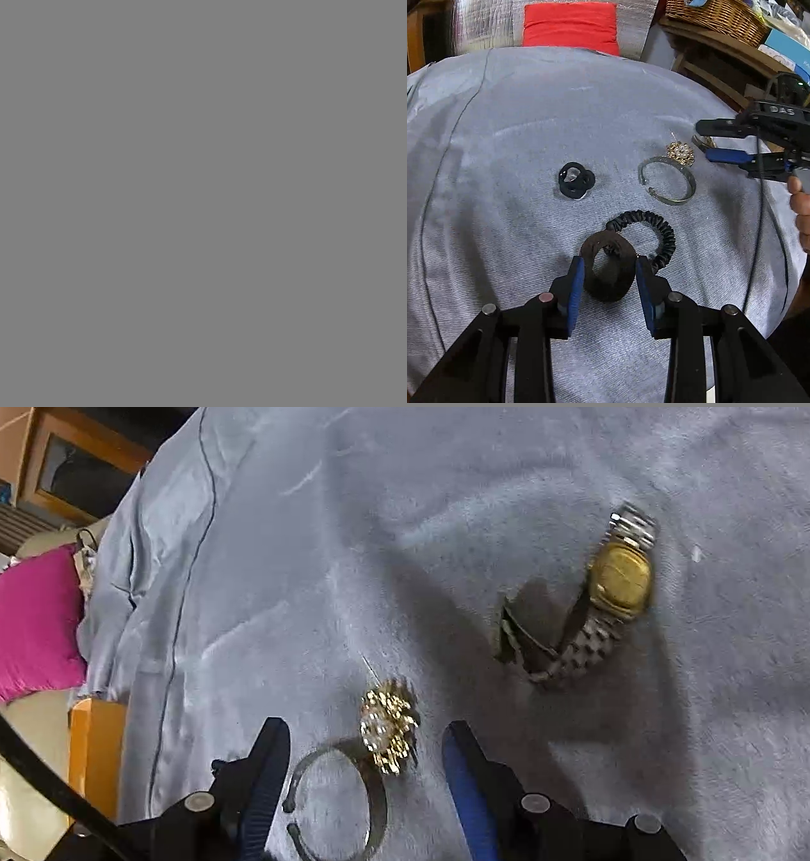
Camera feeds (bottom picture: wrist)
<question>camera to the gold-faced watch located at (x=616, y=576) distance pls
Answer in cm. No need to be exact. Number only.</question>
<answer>12</answer>
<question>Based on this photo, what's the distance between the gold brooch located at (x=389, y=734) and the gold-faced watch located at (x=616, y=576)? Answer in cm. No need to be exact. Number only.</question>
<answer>11</answer>
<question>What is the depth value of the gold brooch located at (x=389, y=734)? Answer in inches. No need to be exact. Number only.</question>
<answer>6</answer>
